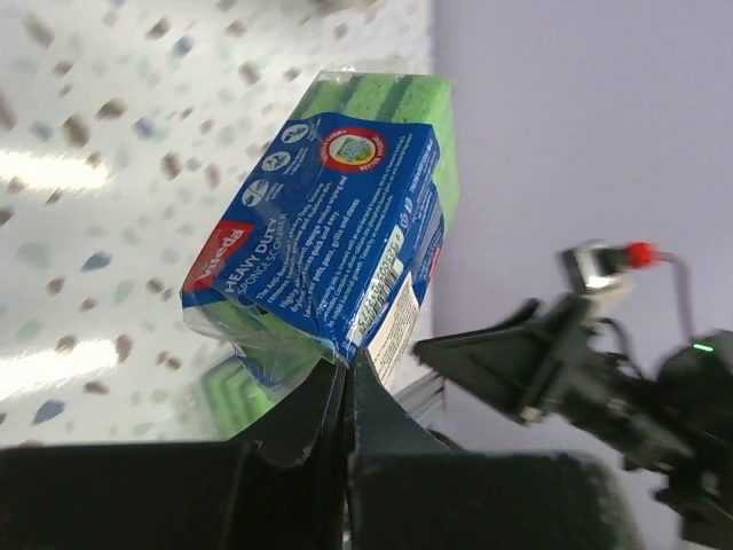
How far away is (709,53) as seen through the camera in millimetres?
585

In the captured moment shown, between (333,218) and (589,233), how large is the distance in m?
0.641

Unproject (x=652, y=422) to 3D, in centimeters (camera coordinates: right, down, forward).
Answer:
(20.3, 10.5, 32.2)

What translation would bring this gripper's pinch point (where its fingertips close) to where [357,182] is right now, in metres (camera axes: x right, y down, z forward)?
(0.003, -0.057, 0.003)

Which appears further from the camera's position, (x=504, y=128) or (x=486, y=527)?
(x=504, y=128)

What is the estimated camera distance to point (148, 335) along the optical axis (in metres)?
0.347

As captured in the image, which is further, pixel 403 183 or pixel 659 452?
pixel 659 452

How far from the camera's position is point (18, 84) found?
0.884ft

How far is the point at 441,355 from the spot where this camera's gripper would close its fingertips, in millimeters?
184

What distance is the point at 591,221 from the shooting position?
0.679 metres

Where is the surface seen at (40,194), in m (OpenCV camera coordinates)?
(-0.212, -0.054, 0.281)

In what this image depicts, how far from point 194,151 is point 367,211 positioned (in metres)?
0.288

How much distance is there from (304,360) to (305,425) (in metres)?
0.049

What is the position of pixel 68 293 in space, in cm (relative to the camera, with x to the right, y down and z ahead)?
(-20.6, 1.0, 29.7)

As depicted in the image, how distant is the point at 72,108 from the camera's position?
0.966 ft

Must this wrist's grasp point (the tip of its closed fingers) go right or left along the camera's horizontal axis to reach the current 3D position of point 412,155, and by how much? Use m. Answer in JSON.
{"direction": "right", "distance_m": 0.022}

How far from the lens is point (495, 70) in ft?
2.393

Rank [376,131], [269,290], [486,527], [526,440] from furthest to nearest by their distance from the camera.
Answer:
[526,440] → [376,131] → [269,290] → [486,527]

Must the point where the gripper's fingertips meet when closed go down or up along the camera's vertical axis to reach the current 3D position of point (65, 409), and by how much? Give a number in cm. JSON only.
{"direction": "down", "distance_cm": 6.4}

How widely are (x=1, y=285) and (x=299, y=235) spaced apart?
0.782 feet

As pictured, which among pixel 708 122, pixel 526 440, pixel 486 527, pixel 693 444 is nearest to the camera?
pixel 486 527

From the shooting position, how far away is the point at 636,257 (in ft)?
1.103

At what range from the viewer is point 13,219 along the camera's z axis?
270 mm

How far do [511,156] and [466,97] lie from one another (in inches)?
5.10

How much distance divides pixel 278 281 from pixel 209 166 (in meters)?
0.298

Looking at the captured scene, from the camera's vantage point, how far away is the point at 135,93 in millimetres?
329
